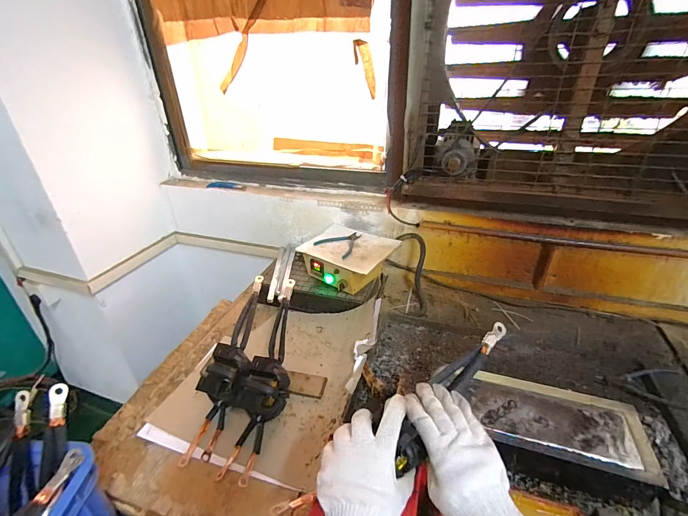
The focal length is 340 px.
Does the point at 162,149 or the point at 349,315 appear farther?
the point at 162,149

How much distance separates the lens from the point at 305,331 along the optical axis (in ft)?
2.984

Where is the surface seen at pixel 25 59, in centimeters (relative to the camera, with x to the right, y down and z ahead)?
(-78.8, -49.3, 83.3)

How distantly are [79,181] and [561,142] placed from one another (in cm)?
132.5

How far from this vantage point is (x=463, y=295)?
100.7cm

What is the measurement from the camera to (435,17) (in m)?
0.774

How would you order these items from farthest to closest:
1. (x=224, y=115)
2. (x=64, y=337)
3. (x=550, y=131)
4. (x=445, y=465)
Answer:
(x=64, y=337) → (x=224, y=115) → (x=550, y=131) → (x=445, y=465)

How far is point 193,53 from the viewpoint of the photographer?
104.0cm

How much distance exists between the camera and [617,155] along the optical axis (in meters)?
0.808

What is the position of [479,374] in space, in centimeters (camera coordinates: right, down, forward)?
(26.6, 22.7, 65.8)

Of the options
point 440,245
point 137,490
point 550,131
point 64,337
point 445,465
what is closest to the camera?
point 445,465

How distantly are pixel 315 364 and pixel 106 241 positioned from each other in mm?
830

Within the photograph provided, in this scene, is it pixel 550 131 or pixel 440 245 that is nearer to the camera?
pixel 550 131

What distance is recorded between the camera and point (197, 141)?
121.0 cm

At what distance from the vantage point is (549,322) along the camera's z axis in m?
0.888

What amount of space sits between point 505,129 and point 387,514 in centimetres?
90.8

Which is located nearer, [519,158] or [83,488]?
[83,488]

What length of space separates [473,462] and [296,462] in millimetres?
369

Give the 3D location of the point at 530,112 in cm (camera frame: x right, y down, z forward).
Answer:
(47.2, -36.7, 85.1)

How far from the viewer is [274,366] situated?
27.60 inches

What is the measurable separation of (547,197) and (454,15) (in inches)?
24.29

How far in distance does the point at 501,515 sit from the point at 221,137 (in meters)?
1.228

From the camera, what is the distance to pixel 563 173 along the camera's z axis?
33.22 inches
